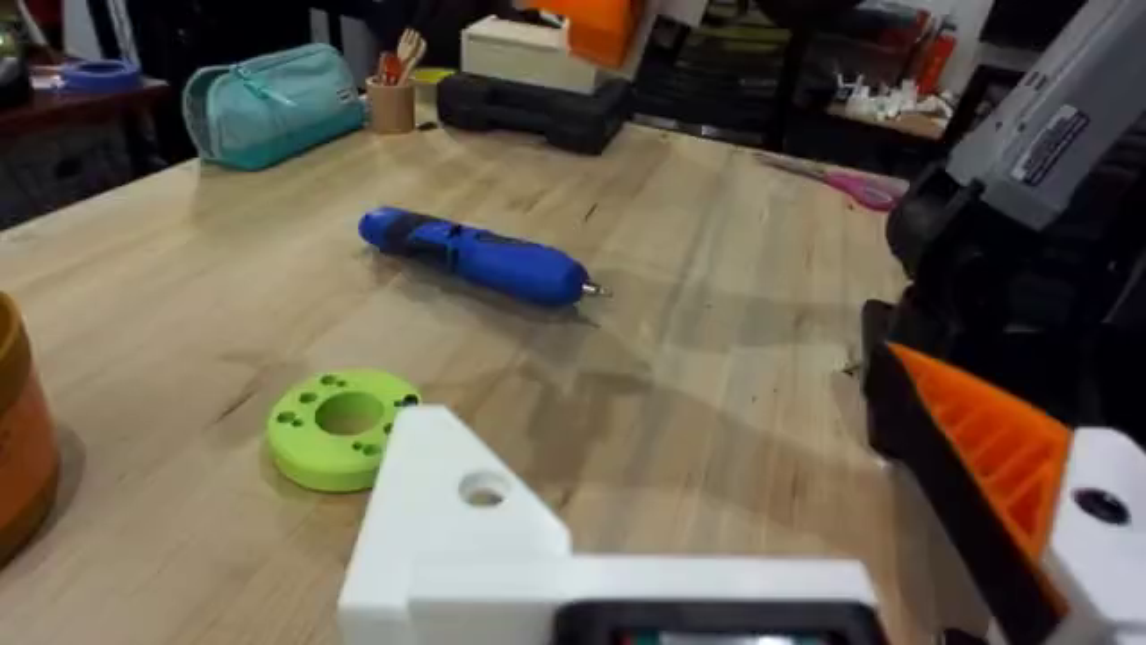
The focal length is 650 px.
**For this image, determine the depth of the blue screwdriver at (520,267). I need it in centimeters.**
51.0

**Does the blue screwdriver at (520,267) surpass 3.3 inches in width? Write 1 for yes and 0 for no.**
0

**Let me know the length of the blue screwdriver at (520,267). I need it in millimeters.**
220

